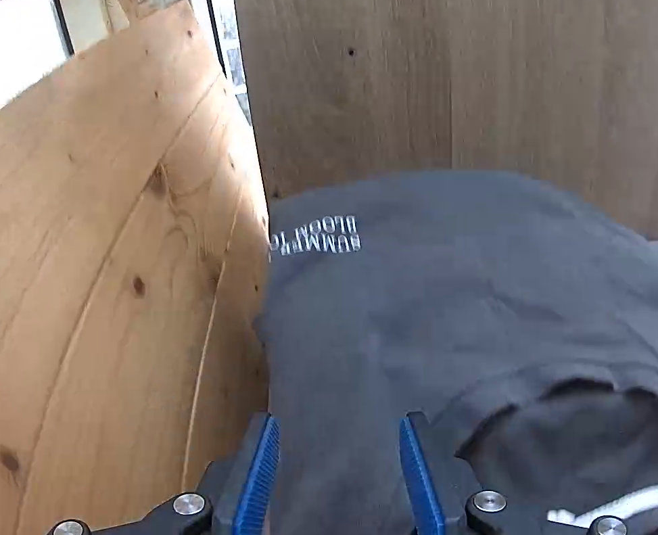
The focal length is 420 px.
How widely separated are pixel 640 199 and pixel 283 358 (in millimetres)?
447

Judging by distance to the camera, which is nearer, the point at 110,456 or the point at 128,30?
the point at 110,456

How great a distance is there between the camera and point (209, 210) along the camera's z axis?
0.279 meters

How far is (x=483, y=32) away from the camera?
0.954ft

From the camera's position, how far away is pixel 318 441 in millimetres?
142

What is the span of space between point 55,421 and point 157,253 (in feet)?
0.360

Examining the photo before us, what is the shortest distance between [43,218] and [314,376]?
5.02 inches

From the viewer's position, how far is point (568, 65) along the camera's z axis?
11.90 inches

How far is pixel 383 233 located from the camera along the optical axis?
21.3 cm

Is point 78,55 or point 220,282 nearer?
point 78,55

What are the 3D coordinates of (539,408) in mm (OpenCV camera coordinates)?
(80, 52, 137)

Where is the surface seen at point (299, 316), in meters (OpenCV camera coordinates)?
(-0.013, 0.022, 0.184)

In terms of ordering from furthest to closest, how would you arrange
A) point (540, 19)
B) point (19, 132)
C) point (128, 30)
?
point (540, 19)
point (128, 30)
point (19, 132)

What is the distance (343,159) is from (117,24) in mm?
229

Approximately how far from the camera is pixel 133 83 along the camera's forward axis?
0.703 ft

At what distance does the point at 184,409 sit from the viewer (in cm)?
19.7

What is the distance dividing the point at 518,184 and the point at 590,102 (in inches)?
7.50

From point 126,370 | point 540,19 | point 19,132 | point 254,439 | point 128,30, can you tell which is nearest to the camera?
point 254,439

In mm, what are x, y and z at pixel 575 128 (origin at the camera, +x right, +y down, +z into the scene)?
(235, -141, 337)

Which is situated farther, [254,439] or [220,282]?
[220,282]

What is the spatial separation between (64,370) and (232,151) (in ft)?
0.841

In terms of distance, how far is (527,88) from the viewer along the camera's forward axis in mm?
317

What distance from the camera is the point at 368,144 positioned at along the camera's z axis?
1.127 feet
